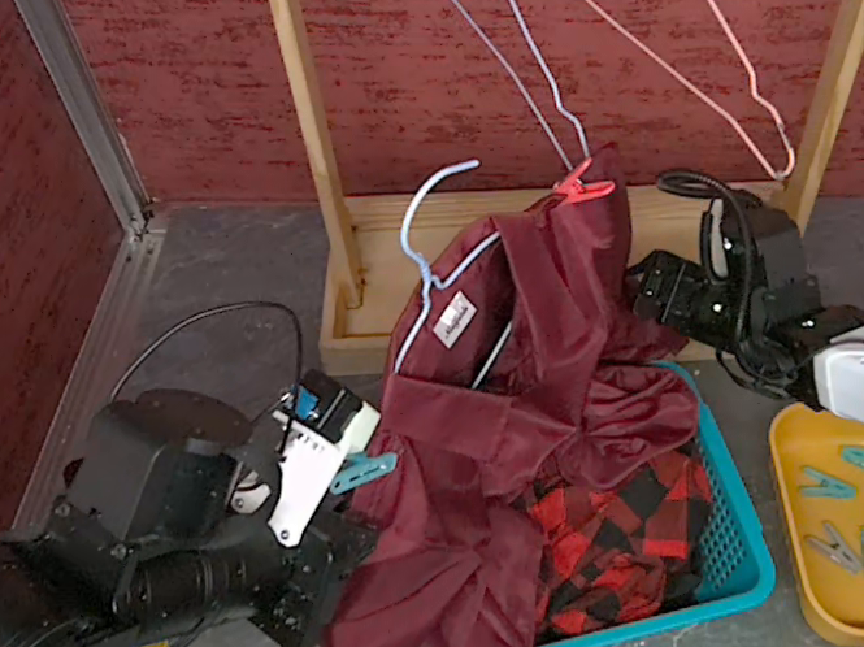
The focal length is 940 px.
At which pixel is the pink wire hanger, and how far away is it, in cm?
(780, 124), 77.7 cm
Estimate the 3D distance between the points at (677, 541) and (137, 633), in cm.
50.5
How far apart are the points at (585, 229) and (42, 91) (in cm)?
70.9
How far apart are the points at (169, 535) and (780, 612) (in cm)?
63.6
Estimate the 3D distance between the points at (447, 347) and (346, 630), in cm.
21.7
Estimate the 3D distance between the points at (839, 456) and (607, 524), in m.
0.308
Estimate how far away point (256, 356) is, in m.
1.100
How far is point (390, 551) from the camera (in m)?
0.630
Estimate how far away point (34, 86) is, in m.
1.048
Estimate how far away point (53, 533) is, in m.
0.436
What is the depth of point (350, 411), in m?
0.540
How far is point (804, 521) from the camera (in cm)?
96.1
